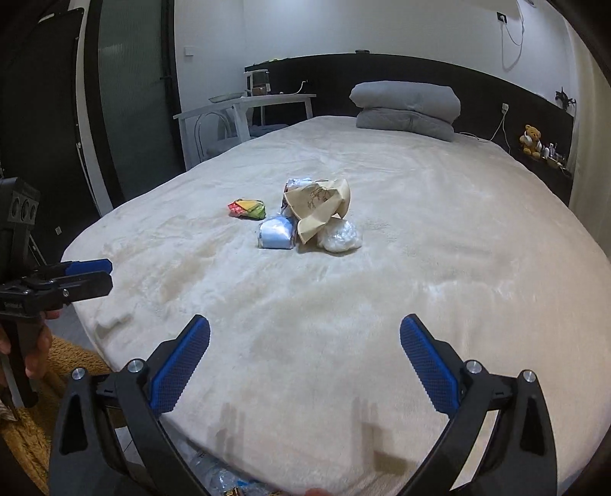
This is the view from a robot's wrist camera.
Prompt: Find the distance between the surface at (272, 346) and the surface at (268, 92).
Response: ~178.2 cm

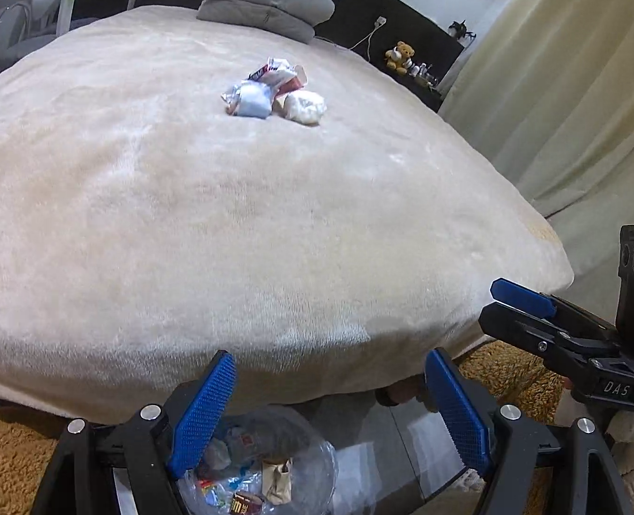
Prompt: Find the distance between the surface at (379, 355) and the surface at (449, 492).
Response: ~49.5 cm

